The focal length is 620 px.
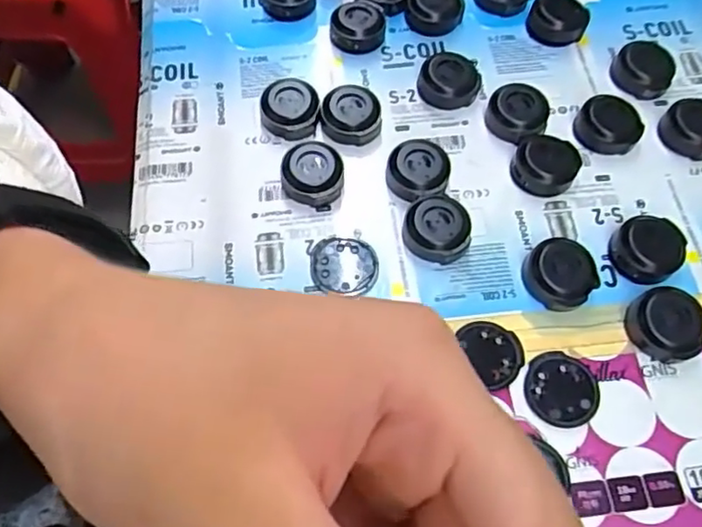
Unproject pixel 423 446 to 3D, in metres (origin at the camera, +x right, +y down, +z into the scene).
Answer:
(0.011, 0.029, 0.098)

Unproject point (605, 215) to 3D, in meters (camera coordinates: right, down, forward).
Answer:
(0.120, -0.022, 0.291)

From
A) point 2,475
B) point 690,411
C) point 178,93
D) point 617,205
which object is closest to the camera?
point 2,475

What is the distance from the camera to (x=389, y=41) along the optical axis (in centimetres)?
34.0

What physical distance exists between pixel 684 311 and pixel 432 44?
0.615 ft

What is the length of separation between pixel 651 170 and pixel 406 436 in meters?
0.257

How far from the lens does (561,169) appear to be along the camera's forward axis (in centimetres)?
29.7

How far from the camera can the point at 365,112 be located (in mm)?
303

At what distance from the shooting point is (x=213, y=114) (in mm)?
318

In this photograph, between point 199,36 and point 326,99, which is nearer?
point 326,99

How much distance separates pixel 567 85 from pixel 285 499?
296 mm

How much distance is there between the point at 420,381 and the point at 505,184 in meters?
0.218

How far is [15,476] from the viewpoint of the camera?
15.7 centimetres

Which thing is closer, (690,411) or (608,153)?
(690,411)

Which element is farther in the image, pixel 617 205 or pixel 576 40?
pixel 576 40

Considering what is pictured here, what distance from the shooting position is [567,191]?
296 millimetres

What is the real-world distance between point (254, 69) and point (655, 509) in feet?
0.905

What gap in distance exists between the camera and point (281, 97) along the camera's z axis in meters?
0.307

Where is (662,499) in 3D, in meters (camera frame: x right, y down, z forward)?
(0.119, 0.090, 0.237)

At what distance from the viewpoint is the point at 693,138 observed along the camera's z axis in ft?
0.995

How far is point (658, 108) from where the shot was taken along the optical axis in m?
0.317

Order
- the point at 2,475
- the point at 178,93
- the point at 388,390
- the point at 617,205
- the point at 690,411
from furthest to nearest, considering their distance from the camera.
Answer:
the point at 178,93, the point at 617,205, the point at 690,411, the point at 2,475, the point at 388,390

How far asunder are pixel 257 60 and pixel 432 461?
281 mm
